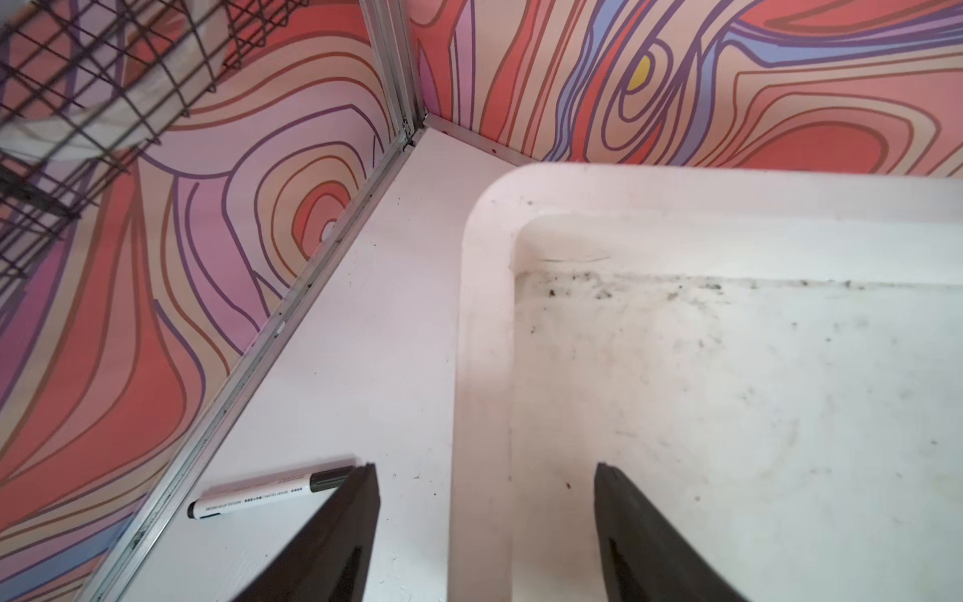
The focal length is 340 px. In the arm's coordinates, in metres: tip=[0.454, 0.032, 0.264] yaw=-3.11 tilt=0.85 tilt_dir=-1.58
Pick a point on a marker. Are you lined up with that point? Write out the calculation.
Marker: pixel (299, 485)
Where the gripper would land, going straight down: (484, 486)
Error right in the picture ≈ -0.156 m
Error up in the picture ≈ -0.023 m
Picture right, in the arm's axes = (cos(yaw), sin(yaw)) = (cos(-3.11), sin(-3.11)) = (-1.000, -0.032)
Picture up, in the arm's axes = (-sin(yaw), cos(yaw)) = (0.032, -1.000)
Move = error right · picture right + error up · picture up = -0.156 · (-1.000, -0.032) + (-0.023) · (0.032, -1.000) = (0.155, 0.028) m
New position = tip + move = (0.454, 0.032) + (0.155, 0.028) = (0.609, 0.060) m
Length of the move = √(0.155² + 0.028²) = 0.158 m
Lined up (within 0.02 m)? 0.158 ≥ 0.02, so no
